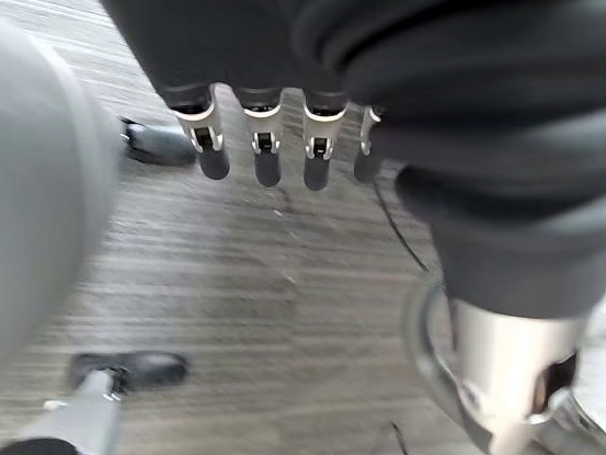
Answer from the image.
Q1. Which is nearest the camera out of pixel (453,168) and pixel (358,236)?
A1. It looks like pixel (453,168) is nearer.

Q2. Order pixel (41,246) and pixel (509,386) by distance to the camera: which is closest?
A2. Pixel (509,386) is nearer the lens.

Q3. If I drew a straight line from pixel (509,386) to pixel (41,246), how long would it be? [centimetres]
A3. Just about 20.7 cm.

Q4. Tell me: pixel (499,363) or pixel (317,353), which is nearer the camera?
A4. Closer: pixel (499,363)

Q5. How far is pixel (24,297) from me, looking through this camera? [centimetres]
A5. Maybe 17.3 cm.

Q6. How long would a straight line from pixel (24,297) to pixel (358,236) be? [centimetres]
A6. About 56.2 cm apart.

